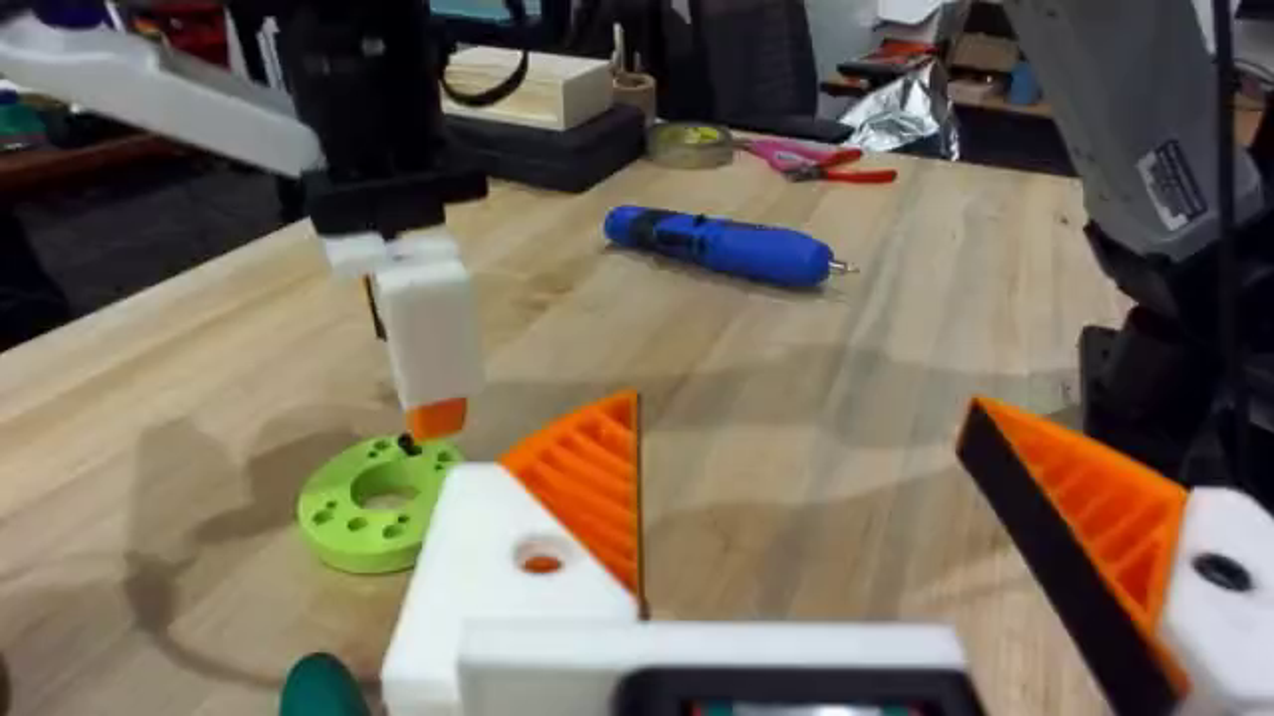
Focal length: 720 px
[request] Wider than 9 centimeters? I mean the screwdriver seen at 771,255.
[reply] Nope
[request] Work out how far the screwdriver seen at 771,255 is from the camera's viewpoint. Round it. Tell me briefly.
[reply] The screwdriver seen at 771,255 appears at a camera distance of 59 centimeters.
[request] Check the length of the screwdriver seen at 771,255. Round it. Tell me briefly.
[reply] The longest measurement of the screwdriver seen at 771,255 is around 22 centimeters.
